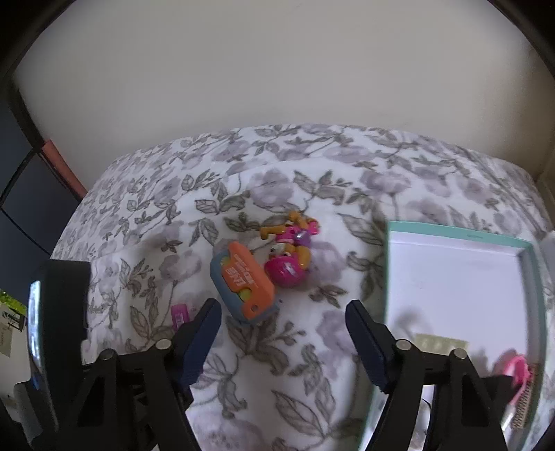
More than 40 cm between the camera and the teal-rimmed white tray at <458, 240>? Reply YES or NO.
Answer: NO.
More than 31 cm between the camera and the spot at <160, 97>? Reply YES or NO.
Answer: YES.
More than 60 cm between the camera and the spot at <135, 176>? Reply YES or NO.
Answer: NO.
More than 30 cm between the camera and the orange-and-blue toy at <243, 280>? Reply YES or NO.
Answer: NO.
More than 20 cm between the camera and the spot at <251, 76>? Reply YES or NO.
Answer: YES.
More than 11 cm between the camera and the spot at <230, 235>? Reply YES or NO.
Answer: YES.
